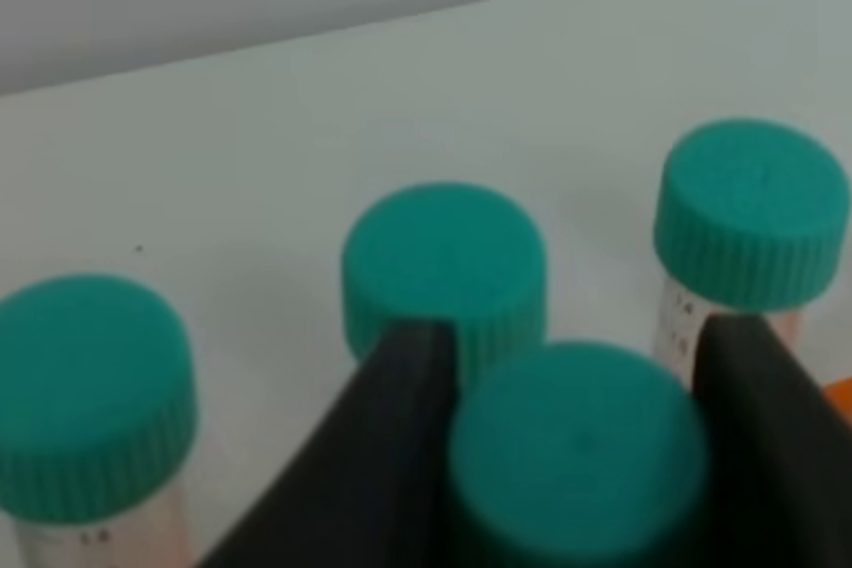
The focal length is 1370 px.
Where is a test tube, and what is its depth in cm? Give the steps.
Position in the image: (575, 469)
Edge pixels: (450, 479), (707, 479)
Apparent size = 707 - 450 = 257 px
True size: about 1.9 cm
Depth = focal length * true size / apparent size = 1370 * 1.9 / 257 = 10.1 cm
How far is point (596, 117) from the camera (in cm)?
35.2
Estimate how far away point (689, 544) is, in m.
0.10
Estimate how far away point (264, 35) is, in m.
0.37
